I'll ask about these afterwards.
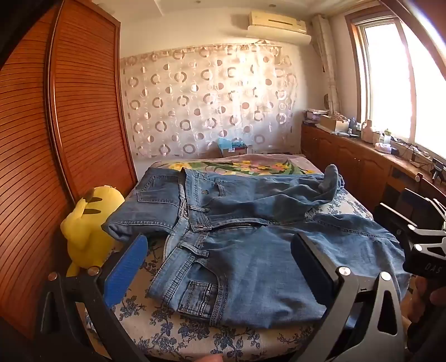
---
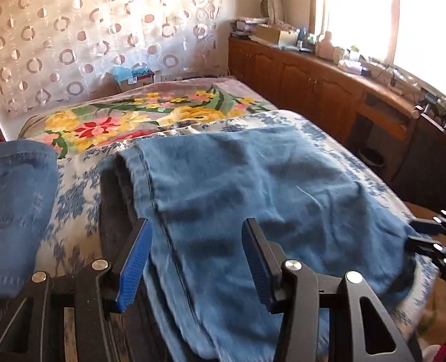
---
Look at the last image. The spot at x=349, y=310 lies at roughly 5.3 centimeters from the camera.
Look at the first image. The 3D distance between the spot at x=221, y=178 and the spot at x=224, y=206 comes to 13.7 centimeters.
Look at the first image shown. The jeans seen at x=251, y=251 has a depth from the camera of 29.2 centimeters.
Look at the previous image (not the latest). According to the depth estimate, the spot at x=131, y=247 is 8.5 centimeters from the camera.
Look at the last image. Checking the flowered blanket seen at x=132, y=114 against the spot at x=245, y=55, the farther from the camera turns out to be the spot at x=245, y=55.
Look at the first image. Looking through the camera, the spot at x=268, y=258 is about 28.0 centimeters away.
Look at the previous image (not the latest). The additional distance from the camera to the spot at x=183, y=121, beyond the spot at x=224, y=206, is 156.6 centimeters.
